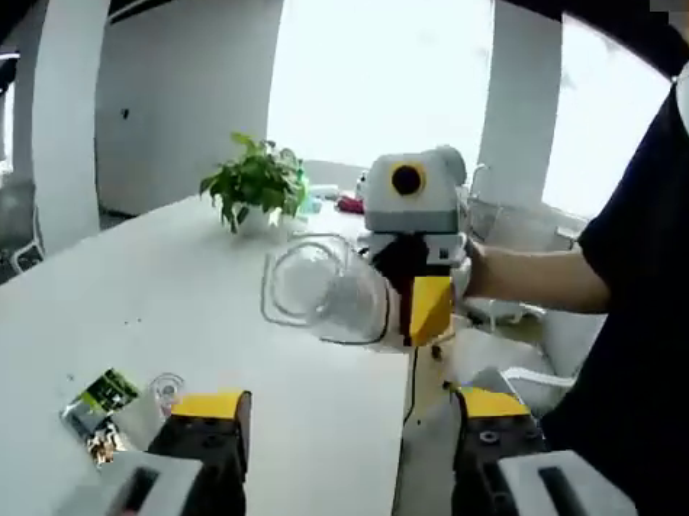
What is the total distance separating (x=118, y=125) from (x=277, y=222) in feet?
9.940

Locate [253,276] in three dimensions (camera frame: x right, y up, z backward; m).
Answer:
(-0.261, -0.052, -0.848)

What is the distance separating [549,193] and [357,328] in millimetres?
2762

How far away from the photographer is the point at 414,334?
0.126 m

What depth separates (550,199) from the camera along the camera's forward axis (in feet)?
7.189

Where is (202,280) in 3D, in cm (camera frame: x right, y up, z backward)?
(-39.2, -6.3, -78.2)

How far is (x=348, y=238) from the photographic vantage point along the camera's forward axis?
1229 mm

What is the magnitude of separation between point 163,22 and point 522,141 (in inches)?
144.58

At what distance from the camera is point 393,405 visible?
19.57 inches

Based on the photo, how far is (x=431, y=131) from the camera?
7.337 feet

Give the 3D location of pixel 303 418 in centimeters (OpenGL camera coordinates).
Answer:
(-6.5, -26.2, -45.0)

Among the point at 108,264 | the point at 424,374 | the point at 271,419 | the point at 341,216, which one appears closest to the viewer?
the point at 271,419

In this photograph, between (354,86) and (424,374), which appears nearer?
(424,374)

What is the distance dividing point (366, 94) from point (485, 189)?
1.227m

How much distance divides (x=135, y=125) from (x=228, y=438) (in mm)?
3625

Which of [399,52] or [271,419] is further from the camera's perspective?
[399,52]

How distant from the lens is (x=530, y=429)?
0.218 ft

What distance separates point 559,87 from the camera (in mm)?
1780

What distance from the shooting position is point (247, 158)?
1.047 metres

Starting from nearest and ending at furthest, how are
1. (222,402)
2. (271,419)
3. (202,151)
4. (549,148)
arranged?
(222,402) → (271,419) → (549,148) → (202,151)

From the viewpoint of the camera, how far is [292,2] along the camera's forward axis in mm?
1954

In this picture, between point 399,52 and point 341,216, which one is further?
point 399,52

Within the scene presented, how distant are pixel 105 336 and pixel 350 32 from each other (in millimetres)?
2593
